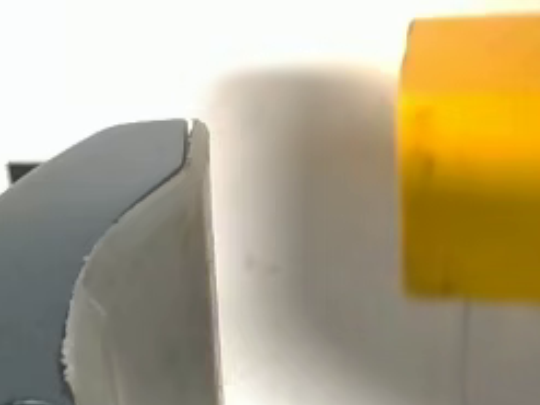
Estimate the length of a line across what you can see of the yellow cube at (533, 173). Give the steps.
Real size ≈ 5.5 cm
Edge pixels: (533, 14), (533, 305)
Apparent size = 305 - 14 = 291 px
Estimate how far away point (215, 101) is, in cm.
19.3
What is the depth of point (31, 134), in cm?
21.1
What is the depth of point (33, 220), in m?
0.097
